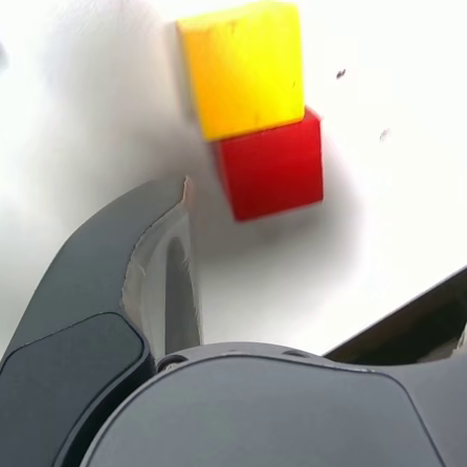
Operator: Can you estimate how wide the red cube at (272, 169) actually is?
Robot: 4 cm
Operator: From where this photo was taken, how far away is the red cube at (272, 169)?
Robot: 16 cm
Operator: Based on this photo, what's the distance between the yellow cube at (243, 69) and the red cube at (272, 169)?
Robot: 4 cm
